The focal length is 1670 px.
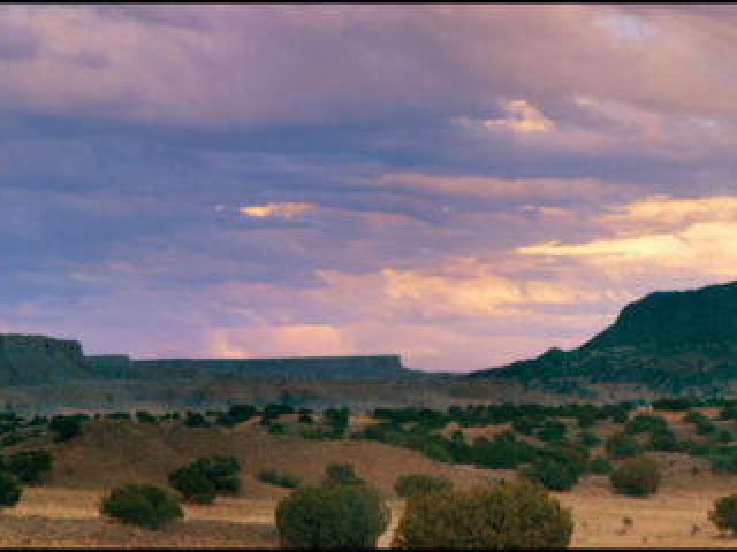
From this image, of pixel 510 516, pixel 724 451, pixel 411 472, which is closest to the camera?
pixel 510 516

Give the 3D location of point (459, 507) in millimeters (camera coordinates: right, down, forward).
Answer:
(1356, 3480, 25188)

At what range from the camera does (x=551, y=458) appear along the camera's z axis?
2005 inches

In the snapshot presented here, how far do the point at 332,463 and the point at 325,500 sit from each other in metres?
19.6

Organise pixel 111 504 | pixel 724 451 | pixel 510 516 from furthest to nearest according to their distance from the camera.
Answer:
pixel 724 451
pixel 111 504
pixel 510 516

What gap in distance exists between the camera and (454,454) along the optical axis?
54.4 meters

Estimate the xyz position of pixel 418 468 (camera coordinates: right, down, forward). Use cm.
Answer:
(138, 545, 4743)

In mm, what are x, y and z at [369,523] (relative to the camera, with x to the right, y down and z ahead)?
(8, 3965, 26791)

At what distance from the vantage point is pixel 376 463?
47117 millimetres

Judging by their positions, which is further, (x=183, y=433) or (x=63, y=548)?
(x=183, y=433)

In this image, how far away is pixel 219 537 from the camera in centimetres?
2825

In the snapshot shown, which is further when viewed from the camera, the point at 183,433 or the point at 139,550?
the point at 183,433

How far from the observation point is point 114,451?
44981 millimetres

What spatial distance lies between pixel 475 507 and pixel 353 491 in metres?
3.31

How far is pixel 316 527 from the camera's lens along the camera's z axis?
26.7m

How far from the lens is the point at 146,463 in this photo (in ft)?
141

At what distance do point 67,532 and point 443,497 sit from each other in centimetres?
668

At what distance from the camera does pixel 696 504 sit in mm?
42276

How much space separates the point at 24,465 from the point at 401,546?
59.0ft

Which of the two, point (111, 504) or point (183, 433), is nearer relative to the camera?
point (111, 504)

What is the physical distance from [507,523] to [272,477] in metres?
19.0

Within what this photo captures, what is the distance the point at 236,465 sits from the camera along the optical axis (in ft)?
136

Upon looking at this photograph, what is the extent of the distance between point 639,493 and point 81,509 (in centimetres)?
1721
